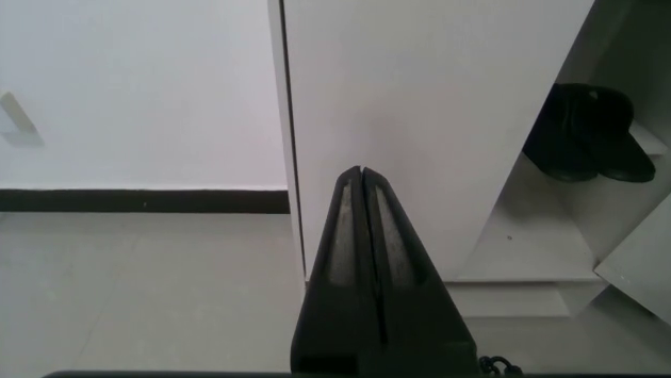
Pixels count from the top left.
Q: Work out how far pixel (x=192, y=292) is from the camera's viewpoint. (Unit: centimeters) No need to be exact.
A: 68 centimeters from the camera.
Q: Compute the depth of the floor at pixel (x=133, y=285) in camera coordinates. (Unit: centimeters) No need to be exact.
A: Estimated at 69 centimeters.
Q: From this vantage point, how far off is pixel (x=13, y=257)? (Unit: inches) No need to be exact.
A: 29 inches or so.
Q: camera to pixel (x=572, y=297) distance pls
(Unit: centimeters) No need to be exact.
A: That's 65 centimeters.
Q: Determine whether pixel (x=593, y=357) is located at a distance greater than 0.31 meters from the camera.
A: yes
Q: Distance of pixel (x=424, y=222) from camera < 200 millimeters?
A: no
